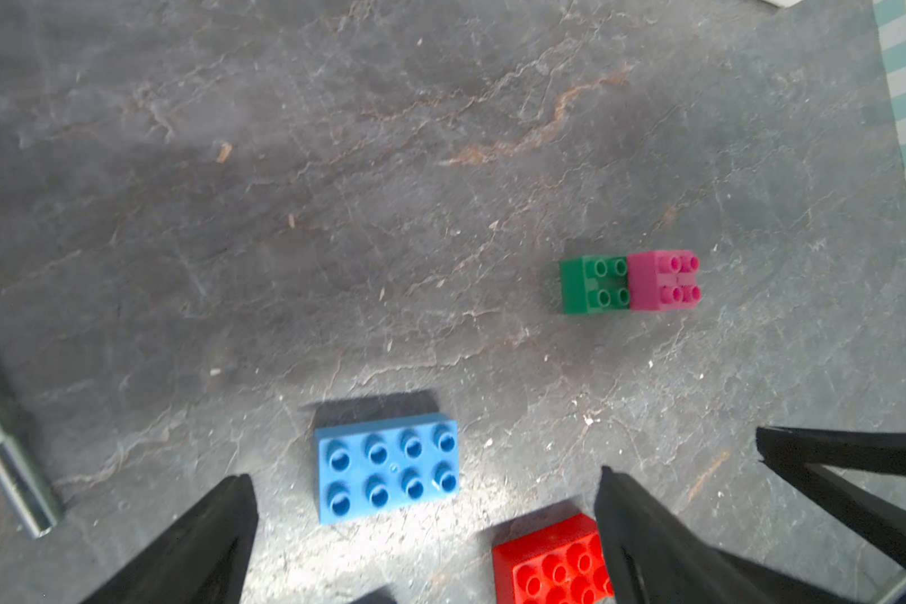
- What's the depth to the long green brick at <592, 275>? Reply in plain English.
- The depth is 21.5 centimetres.
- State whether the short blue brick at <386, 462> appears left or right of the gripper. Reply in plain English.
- I'm going with left.
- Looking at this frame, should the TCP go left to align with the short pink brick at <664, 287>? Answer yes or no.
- no
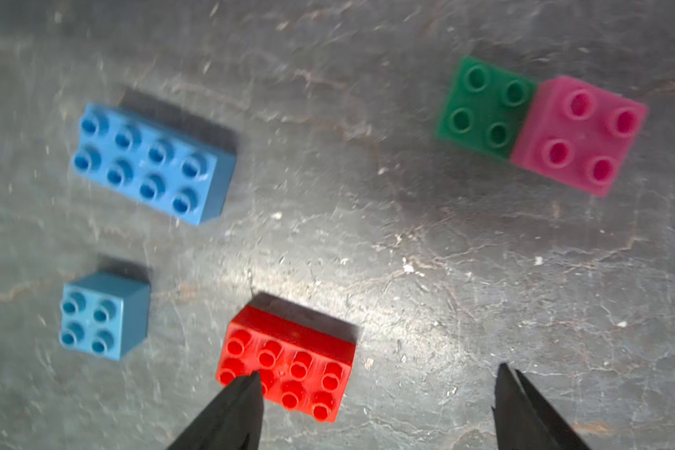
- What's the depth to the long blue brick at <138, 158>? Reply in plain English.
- The depth is 15.2 centimetres.
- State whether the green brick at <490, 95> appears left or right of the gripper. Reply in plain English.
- I'm going with right.
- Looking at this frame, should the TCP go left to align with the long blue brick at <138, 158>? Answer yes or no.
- yes
